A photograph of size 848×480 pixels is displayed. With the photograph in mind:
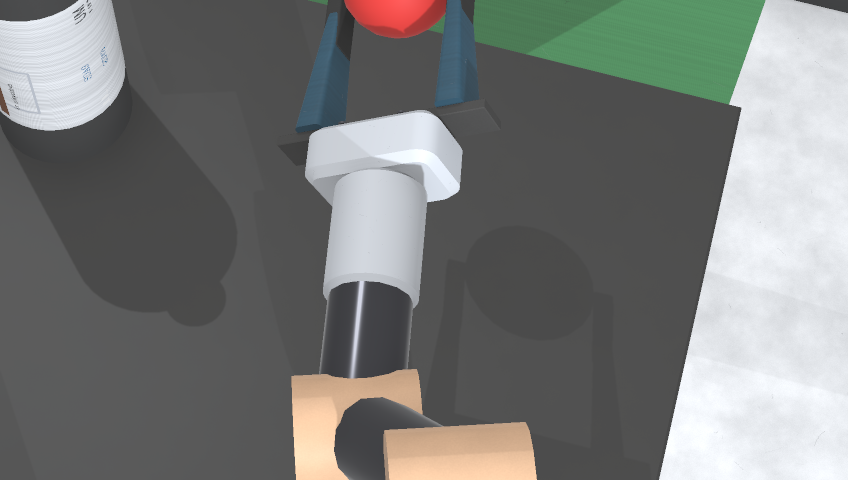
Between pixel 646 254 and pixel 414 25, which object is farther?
pixel 646 254

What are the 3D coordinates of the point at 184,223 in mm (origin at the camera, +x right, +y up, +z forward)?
(-153, 11, 1069)

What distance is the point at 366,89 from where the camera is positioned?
1123mm

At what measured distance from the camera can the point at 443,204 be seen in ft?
3.550

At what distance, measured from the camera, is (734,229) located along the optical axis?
1783 millimetres

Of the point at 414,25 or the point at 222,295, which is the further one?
the point at 222,295

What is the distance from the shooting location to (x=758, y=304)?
1741 millimetres

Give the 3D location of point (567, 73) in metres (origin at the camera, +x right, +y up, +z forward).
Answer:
(0.098, 0.113, 1.135)

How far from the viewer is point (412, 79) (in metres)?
1.128

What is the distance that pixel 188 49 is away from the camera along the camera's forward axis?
1134 mm

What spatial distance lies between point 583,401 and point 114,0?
1.406 feet

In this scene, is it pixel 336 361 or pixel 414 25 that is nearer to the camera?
pixel 336 361

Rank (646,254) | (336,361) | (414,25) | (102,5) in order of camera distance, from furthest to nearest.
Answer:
(646,254), (102,5), (414,25), (336,361)

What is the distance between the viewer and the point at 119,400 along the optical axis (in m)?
1.008

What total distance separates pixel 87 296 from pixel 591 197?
32.9 centimetres

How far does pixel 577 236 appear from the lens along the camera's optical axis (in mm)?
1074

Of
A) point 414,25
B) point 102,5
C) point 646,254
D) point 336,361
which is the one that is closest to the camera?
point 336,361

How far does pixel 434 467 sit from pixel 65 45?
1.388ft

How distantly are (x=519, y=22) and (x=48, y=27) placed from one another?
57.7 cm

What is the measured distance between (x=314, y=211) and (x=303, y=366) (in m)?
0.110

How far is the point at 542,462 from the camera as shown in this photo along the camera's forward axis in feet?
3.276

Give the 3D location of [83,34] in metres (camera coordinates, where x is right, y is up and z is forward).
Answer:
(-0.201, 0.121, 0.986)

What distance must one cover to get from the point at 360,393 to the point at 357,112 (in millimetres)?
368
